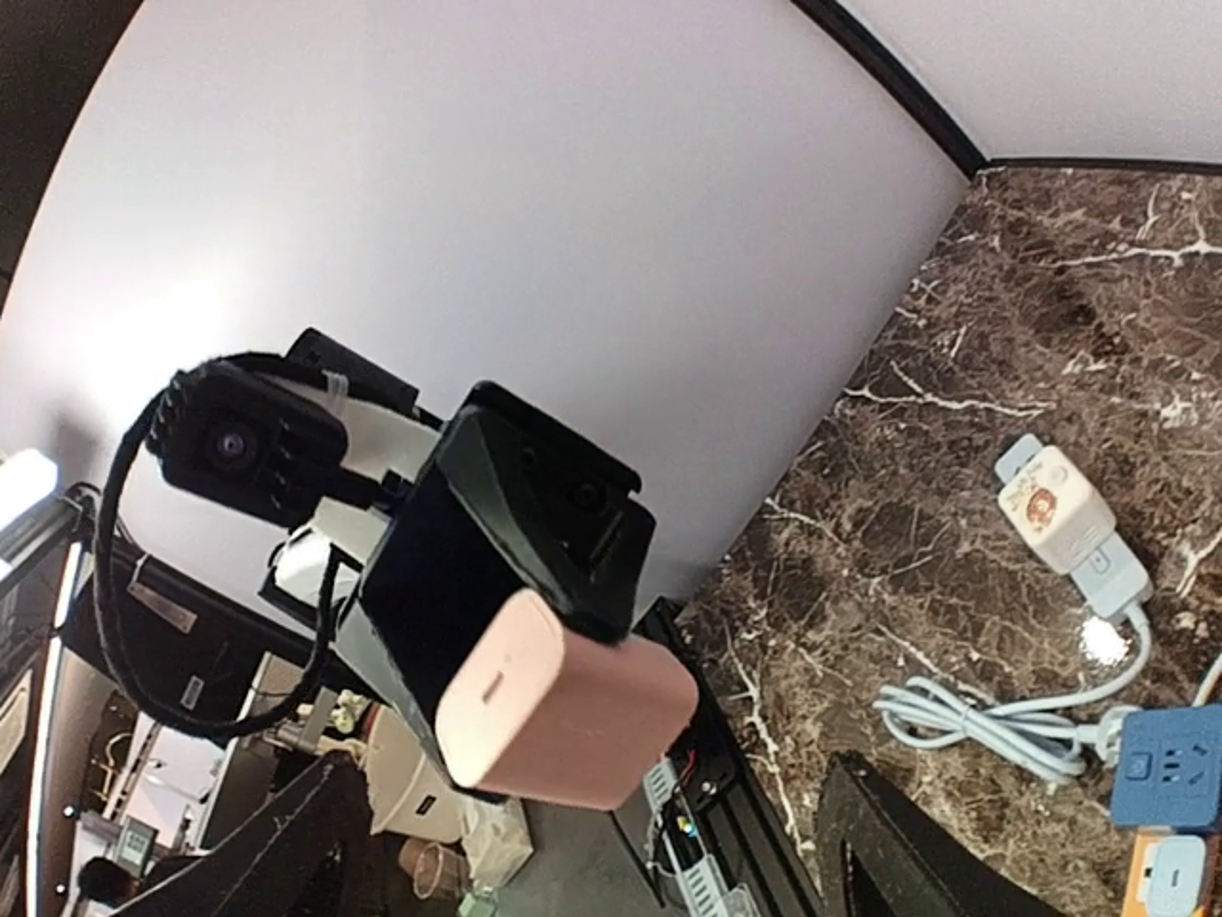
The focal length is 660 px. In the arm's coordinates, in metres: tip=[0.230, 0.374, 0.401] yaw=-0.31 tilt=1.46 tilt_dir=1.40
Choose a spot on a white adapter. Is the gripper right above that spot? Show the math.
White adapter: at (1054, 512)
Where the gripper would land: (1141, 878)
Gap right in the image: about 0.068 m, after correcting for the viewing angle (in raw pixels, the point is left of the landing spot)
Gap up in the image: about 0.210 m
Image right, in the arm's axes = (cos(yaw), sin(yaw)) = (cos(-0.31), sin(-0.31)) = (0.952, -0.305)
Image up, in the arm's axes = (-sin(yaw), cos(yaw)) = (0.305, 0.952)
Move = gap right * image right + gap up * image up = 0.068 * (0.952, -0.305) + 0.210 * (0.305, 0.952) = (0.129, 0.179) m
Target = tip + move = (0.230, 0.374) + (0.129, 0.179) = (0.359, 0.553) m
Distance to move = sqrt(0.129^2 + 0.179^2) = 0.221 m
Lined up (within 0.02 m)? 0.221 >= 0.02, so no
